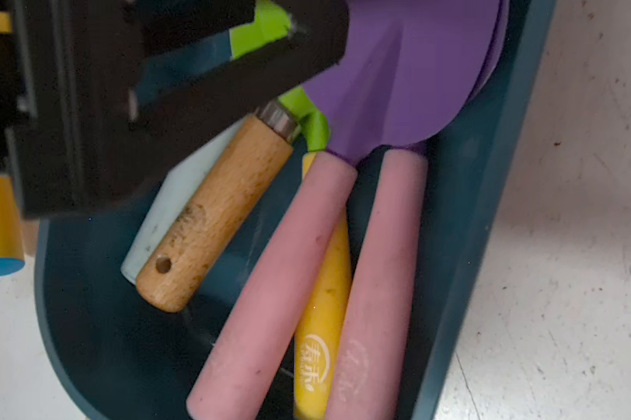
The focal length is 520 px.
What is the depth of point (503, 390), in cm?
20.6
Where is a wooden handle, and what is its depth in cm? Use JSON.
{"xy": [259, 149], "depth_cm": 20.4}
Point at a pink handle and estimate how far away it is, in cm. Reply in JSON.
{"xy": [234, 382], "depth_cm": 19.2}
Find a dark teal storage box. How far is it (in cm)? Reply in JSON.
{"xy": [125, 352], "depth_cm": 22.1}
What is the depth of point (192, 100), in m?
0.127
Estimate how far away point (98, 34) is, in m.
0.101
